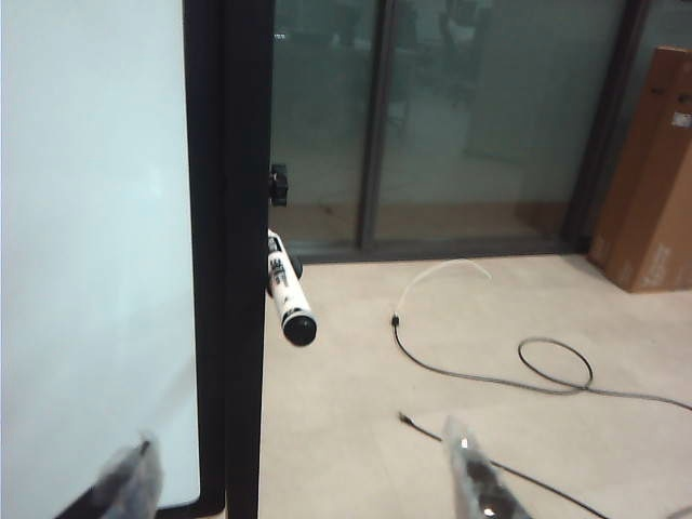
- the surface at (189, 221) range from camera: 24 centimetres.
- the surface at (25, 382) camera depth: 25 centimetres.
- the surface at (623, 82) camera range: 205 centimetres.
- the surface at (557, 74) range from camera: 200 centimetres.
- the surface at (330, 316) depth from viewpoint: 176 centimetres.
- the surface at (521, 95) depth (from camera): 201 centimetres.
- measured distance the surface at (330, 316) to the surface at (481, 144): 97 centimetres.
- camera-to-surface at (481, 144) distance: 206 centimetres.
